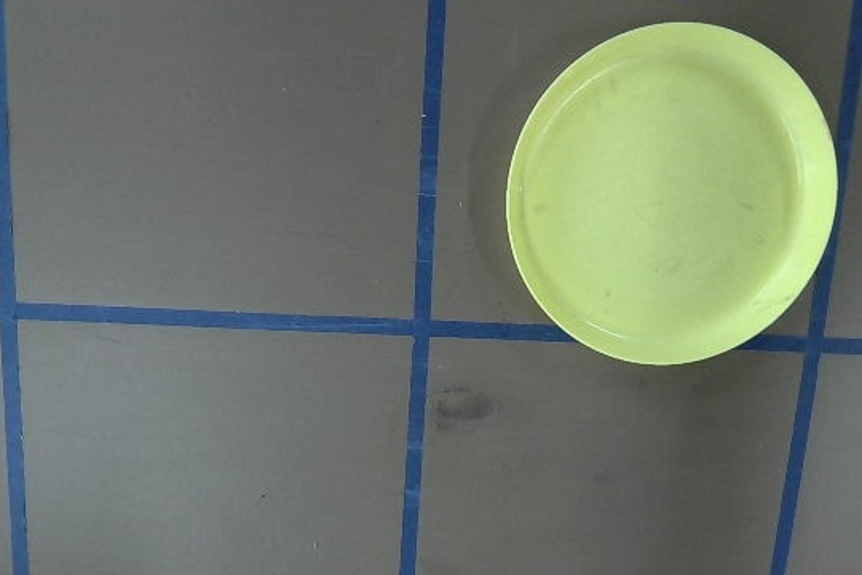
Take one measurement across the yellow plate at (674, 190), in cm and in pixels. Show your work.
True size ≈ 18.8 cm
Opposite edges: (505, 194), (837, 194)
Size in pixels = 837 - 505 = 332 px
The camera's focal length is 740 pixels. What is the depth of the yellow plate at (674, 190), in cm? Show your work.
Distance = focal length · true size / size in pixels = 740 · 18.8 / 332 = 41.9 cm
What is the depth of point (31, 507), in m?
0.46
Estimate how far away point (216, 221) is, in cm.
43.0
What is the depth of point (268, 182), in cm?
42.6
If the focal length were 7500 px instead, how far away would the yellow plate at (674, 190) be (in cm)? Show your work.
Distance = focal length · true size / size in pixels = 7500 · 18.8 / 332 = 424.7 cm
